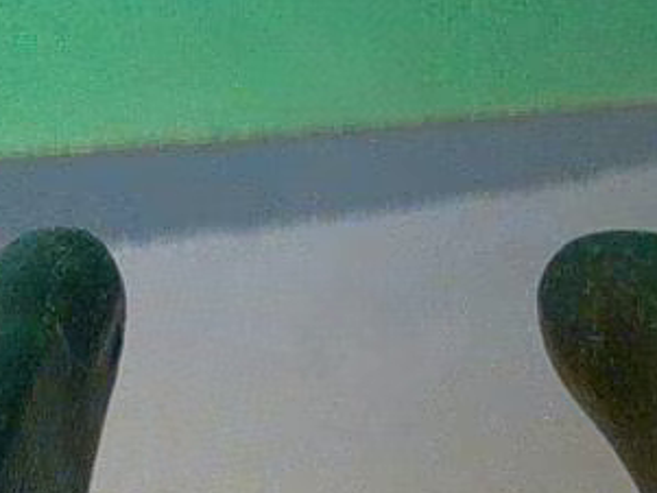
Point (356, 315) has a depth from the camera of three hundred ninety-six millimetres.
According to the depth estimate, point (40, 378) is seventy-two millimetres from the camera.
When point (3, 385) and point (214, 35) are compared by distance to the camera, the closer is point (3, 385).
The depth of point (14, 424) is sixty-six millimetres.
